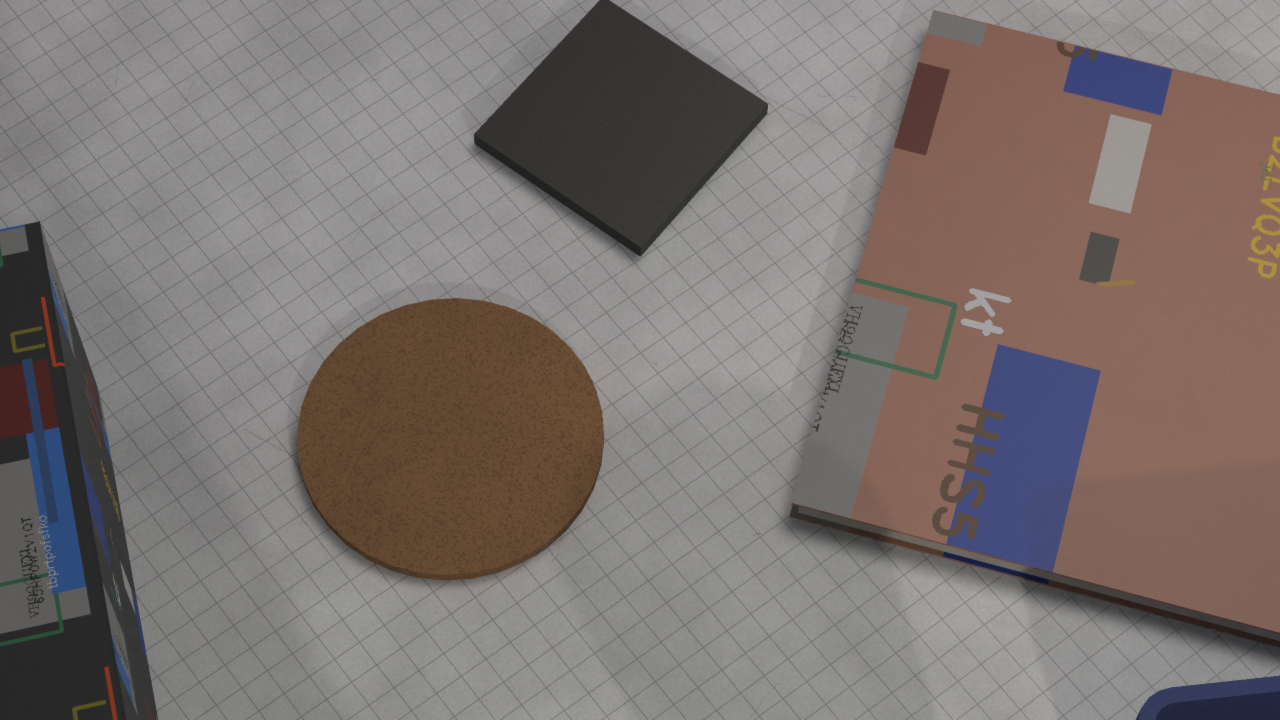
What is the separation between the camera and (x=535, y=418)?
2.603 ft

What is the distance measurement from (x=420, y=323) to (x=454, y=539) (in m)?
0.068

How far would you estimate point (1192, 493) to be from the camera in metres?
0.780

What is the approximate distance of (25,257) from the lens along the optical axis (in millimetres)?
706

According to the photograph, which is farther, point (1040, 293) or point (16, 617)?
point (1040, 293)

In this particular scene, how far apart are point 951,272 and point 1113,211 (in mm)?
52

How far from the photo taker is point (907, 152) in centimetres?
82.8

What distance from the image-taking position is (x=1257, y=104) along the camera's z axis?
0.838 meters

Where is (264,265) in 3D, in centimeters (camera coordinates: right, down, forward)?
(-10.9, -2.7, 81.9)

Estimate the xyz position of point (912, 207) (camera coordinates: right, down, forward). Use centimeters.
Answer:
(7.9, -4.4, 82.0)

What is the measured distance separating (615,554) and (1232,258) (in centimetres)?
19.8

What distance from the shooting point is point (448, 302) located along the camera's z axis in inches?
31.88

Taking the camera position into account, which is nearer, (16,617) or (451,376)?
(16,617)

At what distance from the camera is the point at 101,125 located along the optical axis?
84.0 cm

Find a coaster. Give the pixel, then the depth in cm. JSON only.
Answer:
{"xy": [450, 439], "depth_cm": 79.0}

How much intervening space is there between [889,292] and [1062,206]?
0.193ft

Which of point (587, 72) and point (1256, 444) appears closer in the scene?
point (1256, 444)

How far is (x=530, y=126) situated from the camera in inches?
32.88
